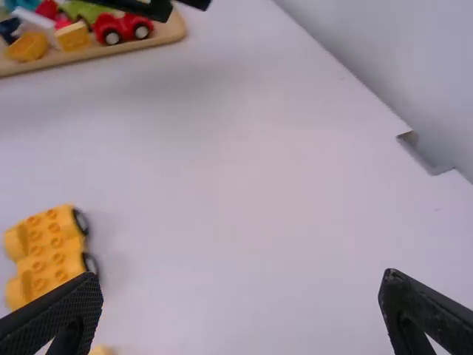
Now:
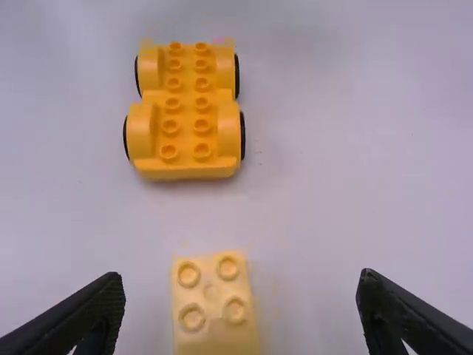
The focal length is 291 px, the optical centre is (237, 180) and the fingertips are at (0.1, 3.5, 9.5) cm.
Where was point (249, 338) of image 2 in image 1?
out of view
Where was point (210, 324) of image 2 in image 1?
out of view
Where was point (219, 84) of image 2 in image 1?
[68, 237]
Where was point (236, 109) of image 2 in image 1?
[79, 252]
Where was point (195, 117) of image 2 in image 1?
[55, 269]
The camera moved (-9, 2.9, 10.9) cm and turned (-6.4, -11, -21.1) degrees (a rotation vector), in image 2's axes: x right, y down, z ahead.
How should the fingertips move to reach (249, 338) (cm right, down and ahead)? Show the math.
In image 1: out of view, so can't triangulate
Depth ≈ 10.8 cm
Right of the camera = (x - centre x) * depth / focal length = (249 - 237) * 10.8 / 291 = 0.4 cm
Down from the camera = (y - centre y) * depth / focal length = (338 - 180) * 10.8 / 291 = 5.9 cm
From the fingertips = (right, down, depth) - fingertips = (0.4, 5.9, 10.8) - (0.1, 3.5, 9.5) = (0.3, 2.4, 1.3) cm
Would closing now pinch that exact spot? no
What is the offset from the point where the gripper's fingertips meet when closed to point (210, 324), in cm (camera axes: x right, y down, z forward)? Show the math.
In image 1: out of view, so can't triangulate
Depth ≈ 10.8 cm
Right of the camera = (x - centre x) * depth / focal length = (210 - 237) * 10.8 / 291 = -1.0 cm
Down from the camera = (y - centre y) * depth / focal length = (324 - 180) * 10.8 / 291 = 5.3 cm
From the fingertips = (right, down, depth) - fingertips = (-1.0, 5.3, 10.8) - (0.1, 3.5, 9.5) = (-1.1, 1.8, 1.3) cm
Would closing now pinch that exact spot? no
